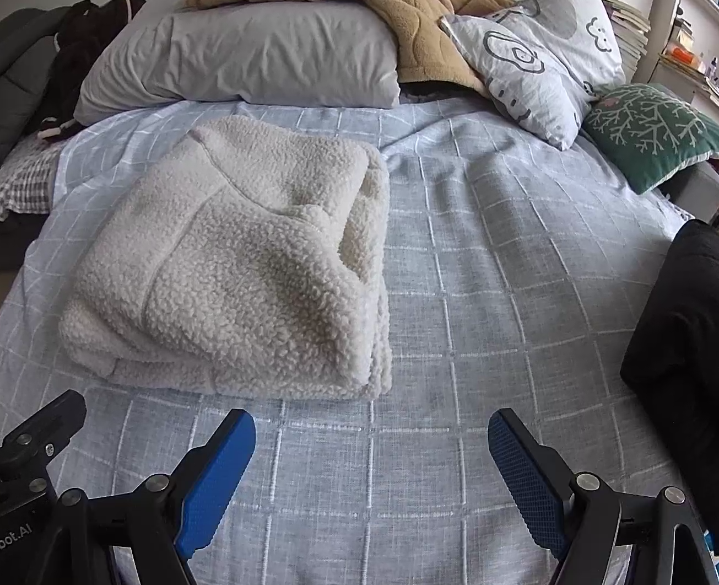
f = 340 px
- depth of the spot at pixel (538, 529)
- Estimated at 62 millimeters.
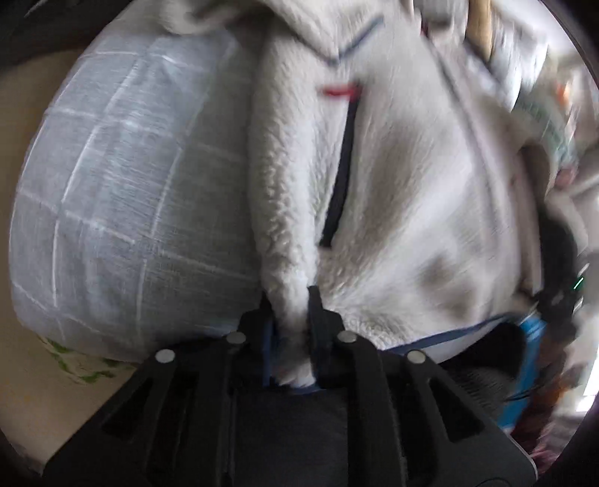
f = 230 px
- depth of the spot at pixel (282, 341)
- Estimated at 95 millimeters.
